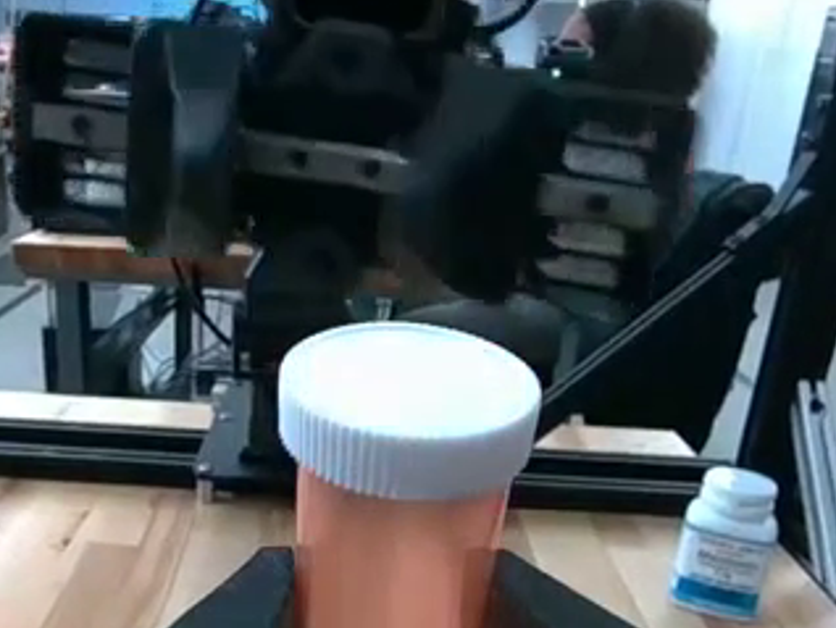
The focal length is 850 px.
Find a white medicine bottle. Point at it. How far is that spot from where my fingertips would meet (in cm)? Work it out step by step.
Where the fingertips would meet: at (400, 591), depth ≈ 11.0 cm
White medicine bottle: at (726, 545), depth ≈ 52.1 cm
Ahead = object depth - fingertip depth = 52.1 - 11.0 = 41.1 cm
Right of the fingertips ≈ 23.9 cm
Down from the fingertips ≈ 4.4 cm
Total distance = √(ahead² + right² + down²) = √(41.1² + 23.9² + 4.4²) = 47.7 cm
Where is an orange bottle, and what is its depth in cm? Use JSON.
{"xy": [411, 398], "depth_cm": 8.8}
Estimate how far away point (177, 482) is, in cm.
67.1
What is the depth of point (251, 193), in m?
0.242
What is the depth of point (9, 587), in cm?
52.7
